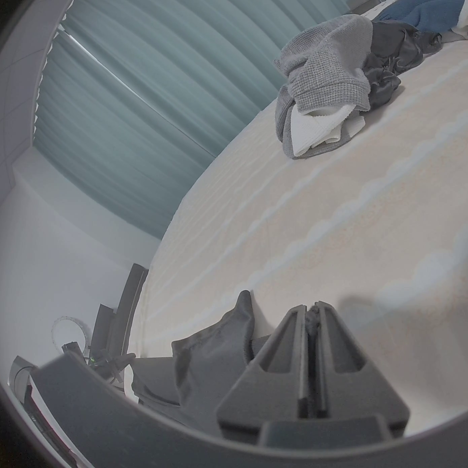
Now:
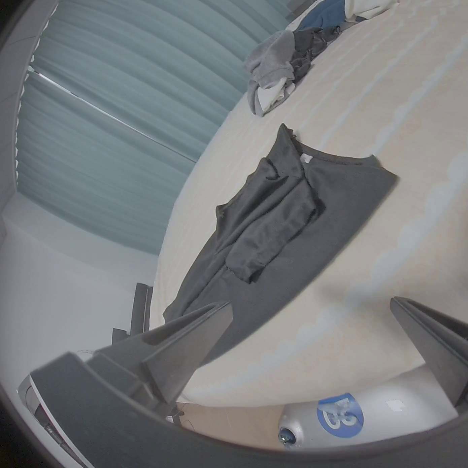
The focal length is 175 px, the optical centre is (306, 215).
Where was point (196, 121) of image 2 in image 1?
[220, 111]
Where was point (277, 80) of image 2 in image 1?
[336, 107]
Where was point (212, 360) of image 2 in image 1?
out of view
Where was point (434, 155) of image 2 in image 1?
out of view
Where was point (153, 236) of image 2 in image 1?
[157, 220]
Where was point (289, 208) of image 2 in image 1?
out of view
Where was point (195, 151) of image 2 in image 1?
[215, 144]
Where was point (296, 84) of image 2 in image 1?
[368, 119]
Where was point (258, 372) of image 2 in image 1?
out of view
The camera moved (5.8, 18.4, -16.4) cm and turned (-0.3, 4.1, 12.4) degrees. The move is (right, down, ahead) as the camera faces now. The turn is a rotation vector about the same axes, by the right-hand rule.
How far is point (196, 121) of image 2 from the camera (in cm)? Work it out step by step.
Same point in image 1: (220, 111)
Lens distortion: too large to triangulate
Depth ≈ 127.4 cm
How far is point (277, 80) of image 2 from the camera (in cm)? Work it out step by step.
Same point in image 1: (336, 107)
Lens distortion: too large to triangulate
Depth ≈ 32.8 cm
